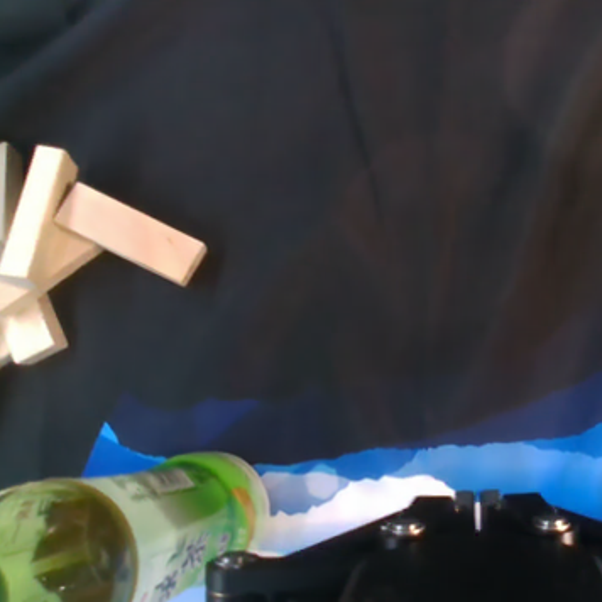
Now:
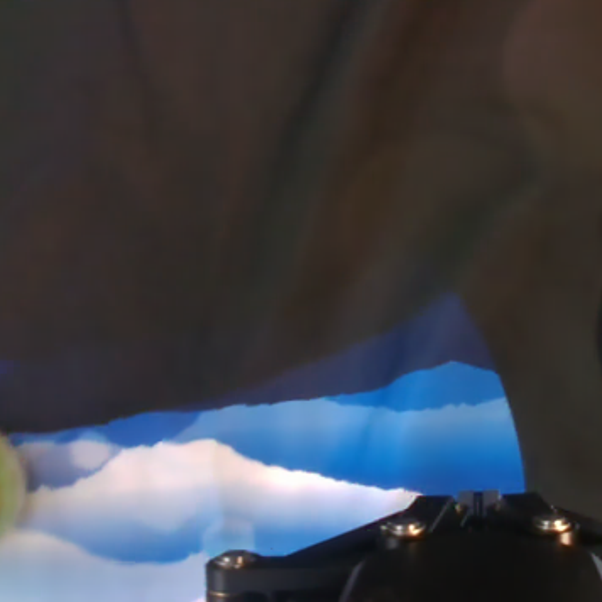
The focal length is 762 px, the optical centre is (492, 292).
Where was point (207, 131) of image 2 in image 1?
[426, 204]
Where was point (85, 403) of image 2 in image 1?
[319, 439]
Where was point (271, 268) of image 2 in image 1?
[479, 323]
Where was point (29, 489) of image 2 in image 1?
[271, 514]
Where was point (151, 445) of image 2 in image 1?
[375, 479]
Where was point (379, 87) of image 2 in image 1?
[575, 164]
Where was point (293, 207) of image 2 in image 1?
[499, 269]
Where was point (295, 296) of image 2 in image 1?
[500, 349]
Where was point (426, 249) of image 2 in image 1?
out of view
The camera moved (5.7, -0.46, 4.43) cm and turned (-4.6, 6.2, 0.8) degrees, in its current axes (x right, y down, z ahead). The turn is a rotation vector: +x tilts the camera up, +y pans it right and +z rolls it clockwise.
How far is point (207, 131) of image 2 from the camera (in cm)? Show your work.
Same point in image 1: (426, 204)
Lens distortion: small
With the camera's turn undone = (426, 204) rotated by (4.6, -6.2, -0.8) degrees = (339, 141)
Shift in x = 339 - 207 = 132 px
Pixels from centre = 339 - 492 = -153 px
Depth = (focal length * move right - pixels from centre * move ahead) / shift = (762 * 5.7 - (-153) * 4.43) / 132 = (4343.4 - (-677.79)) / 132 = 5021.19 / 132 = 38.0 cm
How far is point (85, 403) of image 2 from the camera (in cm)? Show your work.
Same point in image 1: (319, 439)
Lens distortion: small
With the camera's turn undone = (319, 439) rotated by (4.6, -6.2, -0.8) degrees = (234, 383)
Shift in x = 234 - 85 = 149 px
Pixels from centre = 234 - 492 = -258 px
Depth = (focal length * move right - pixels from centre * move ahead) / shift = (762 * 5.7 - (-258) * 4.43) / 149 = (4343.4 - (-1142.94)) / 149 = 5486.34 / 149 = 36.8 cm
